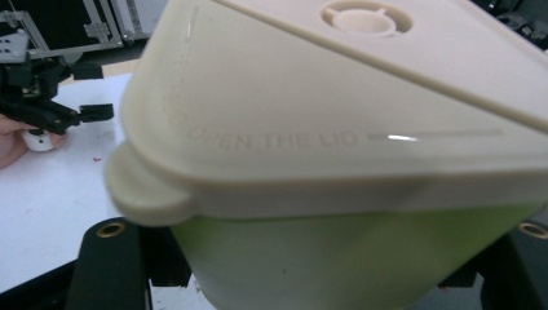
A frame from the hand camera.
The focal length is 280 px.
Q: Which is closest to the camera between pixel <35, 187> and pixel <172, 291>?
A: Pixel <172, 291>
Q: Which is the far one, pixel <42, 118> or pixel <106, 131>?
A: Pixel <106, 131>
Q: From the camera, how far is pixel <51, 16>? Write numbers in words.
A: One thousand four hundred seventy-seven millimetres
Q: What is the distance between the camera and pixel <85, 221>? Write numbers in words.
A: Three hundred fifty-six millimetres
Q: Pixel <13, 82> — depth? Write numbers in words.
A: Three hundred thirty-six millimetres
